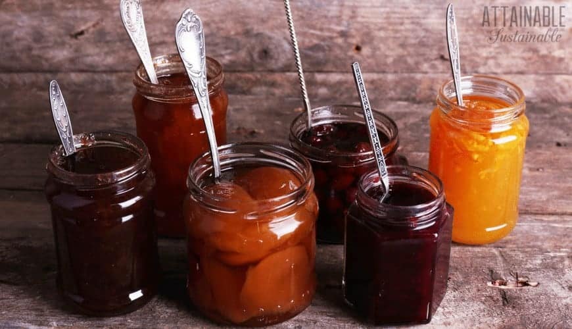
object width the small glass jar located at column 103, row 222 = 69mm
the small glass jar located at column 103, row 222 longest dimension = 127mm
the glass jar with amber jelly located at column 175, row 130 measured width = 67mm
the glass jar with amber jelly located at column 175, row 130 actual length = 137mm
